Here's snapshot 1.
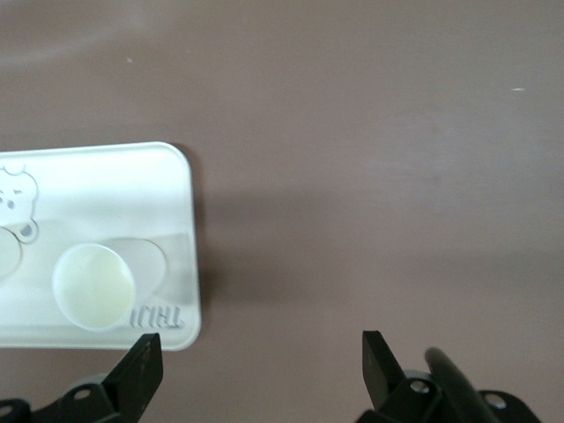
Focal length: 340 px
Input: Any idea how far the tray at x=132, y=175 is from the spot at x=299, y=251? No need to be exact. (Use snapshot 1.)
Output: 193 millimetres.
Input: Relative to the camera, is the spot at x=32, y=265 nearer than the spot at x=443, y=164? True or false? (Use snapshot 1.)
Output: False.
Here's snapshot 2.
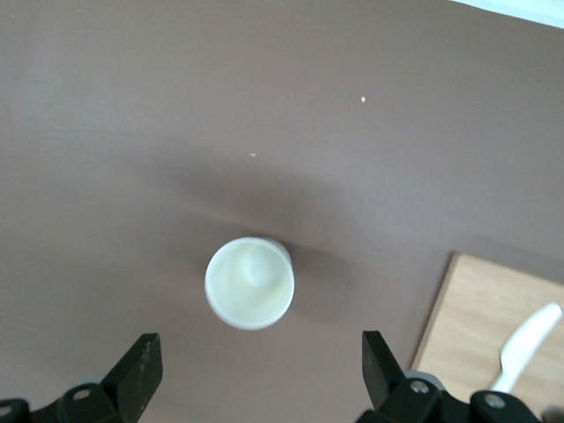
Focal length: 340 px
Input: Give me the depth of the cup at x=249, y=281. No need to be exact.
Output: 354 millimetres.
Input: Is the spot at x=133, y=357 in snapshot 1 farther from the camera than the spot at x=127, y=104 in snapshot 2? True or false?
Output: False.
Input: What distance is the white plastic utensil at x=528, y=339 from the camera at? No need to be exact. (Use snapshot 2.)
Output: 327 millimetres.
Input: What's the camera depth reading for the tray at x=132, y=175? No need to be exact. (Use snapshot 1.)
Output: 360 millimetres.
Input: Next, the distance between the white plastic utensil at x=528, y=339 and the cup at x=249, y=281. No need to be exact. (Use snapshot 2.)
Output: 279 millimetres.
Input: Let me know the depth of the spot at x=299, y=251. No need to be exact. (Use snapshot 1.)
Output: 350 millimetres.
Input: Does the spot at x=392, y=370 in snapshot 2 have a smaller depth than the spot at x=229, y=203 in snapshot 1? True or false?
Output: True.
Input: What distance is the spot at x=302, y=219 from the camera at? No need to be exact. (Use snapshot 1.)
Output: 347 millimetres.
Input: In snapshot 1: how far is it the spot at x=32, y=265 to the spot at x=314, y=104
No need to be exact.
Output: 361 millimetres.
